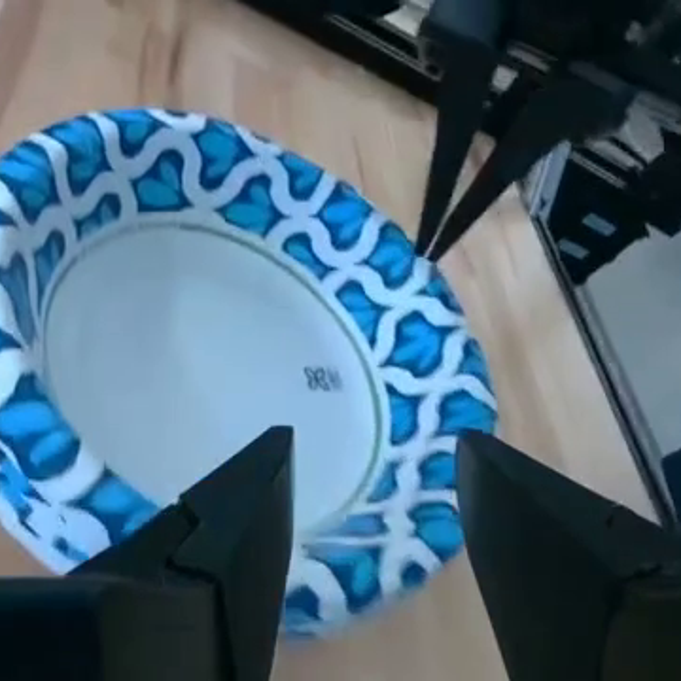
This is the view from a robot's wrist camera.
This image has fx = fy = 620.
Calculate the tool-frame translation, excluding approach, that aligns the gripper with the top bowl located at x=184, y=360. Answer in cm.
left by 5.8 centimetres, then down by 2.2 centimetres
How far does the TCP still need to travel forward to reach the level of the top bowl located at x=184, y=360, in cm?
10.3 centimetres
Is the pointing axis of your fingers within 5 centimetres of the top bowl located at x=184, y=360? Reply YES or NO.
NO
